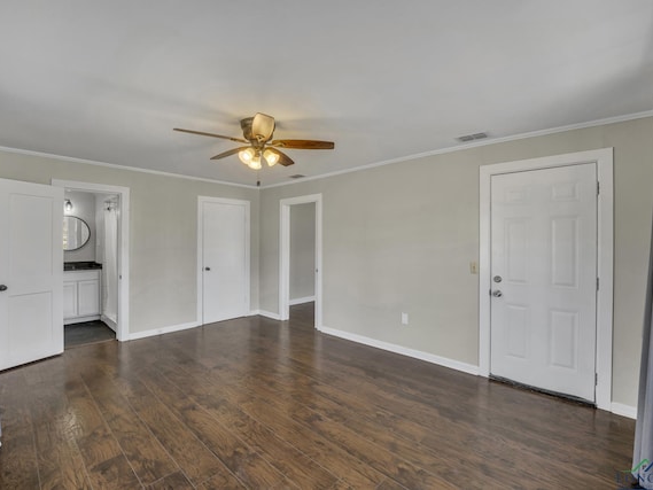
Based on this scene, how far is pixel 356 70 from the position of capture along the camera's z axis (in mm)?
1955

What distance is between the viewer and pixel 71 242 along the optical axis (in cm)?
585

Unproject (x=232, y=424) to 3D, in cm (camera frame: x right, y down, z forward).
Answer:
(-73, 139, 252)

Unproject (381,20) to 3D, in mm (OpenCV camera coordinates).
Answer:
(255, -1041, 1496)

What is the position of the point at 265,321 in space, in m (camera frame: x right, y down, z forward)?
(-1.05, 1.33, 5.59)

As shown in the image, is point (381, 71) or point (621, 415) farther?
point (621, 415)

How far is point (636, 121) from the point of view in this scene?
8.43 ft

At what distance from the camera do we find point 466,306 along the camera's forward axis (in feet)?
11.5

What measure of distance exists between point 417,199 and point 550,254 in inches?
58.2

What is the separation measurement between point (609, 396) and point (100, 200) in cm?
763

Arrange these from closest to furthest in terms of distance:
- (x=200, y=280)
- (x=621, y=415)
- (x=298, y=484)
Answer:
(x=298, y=484) < (x=621, y=415) < (x=200, y=280)

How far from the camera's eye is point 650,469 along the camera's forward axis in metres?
1.76

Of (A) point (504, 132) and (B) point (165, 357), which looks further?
(B) point (165, 357)

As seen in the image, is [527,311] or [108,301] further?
[108,301]

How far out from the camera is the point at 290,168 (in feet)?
14.8

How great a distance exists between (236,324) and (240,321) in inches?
5.7

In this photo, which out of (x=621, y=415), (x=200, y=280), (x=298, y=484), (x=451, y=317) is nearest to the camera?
(x=298, y=484)

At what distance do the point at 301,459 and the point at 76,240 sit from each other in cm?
596

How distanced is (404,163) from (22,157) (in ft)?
14.6

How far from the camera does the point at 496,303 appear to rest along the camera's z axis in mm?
3302

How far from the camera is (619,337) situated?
267cm

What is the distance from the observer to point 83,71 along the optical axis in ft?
6.45

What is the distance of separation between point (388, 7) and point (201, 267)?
4.76 meters
